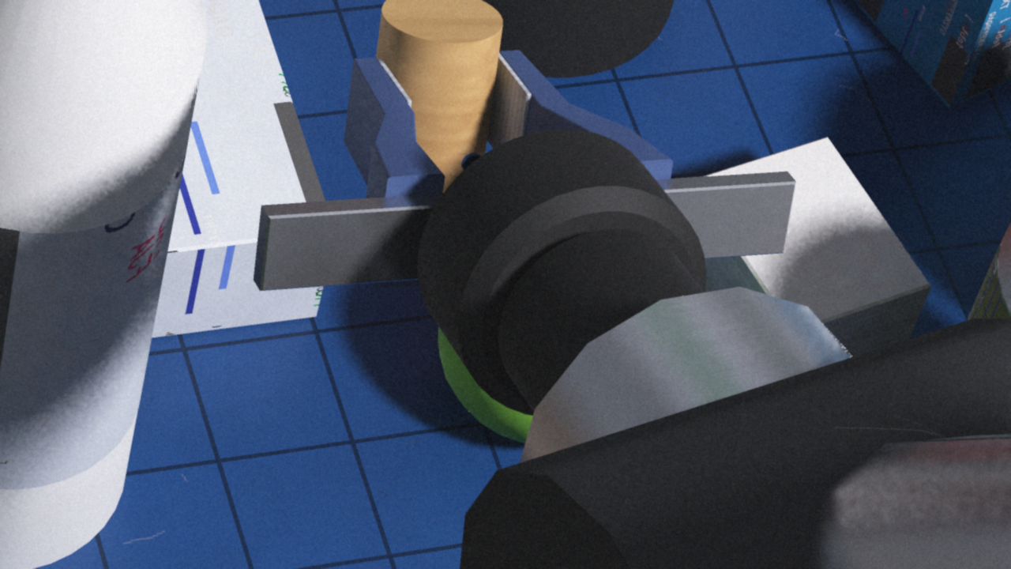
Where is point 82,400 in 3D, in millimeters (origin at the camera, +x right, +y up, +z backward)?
(-110, -30, -1086)

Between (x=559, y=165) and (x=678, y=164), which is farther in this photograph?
(x=678, y=164)

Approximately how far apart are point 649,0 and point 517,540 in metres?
0.50

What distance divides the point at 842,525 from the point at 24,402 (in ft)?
1.21

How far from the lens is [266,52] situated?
1.22 metres

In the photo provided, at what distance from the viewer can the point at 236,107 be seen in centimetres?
120.1

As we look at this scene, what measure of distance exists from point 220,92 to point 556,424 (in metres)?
0.39

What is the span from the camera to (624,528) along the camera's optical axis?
29.73 inches

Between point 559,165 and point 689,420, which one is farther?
point 559,165

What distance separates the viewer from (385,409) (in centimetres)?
119.6

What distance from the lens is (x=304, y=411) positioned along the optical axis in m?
1.19

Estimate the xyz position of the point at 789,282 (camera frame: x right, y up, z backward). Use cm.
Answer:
(8.2, 0.1, -121.2)

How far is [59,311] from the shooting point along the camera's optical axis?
41.30 inches

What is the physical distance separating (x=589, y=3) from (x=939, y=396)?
1.584 ft

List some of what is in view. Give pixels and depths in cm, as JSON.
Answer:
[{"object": "cylinder", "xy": [444, 72], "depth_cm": 97.6}]

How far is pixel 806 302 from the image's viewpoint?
1.21 m

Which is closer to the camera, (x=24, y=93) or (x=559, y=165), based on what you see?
(x=559, y=165)

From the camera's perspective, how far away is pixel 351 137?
98.6 cm
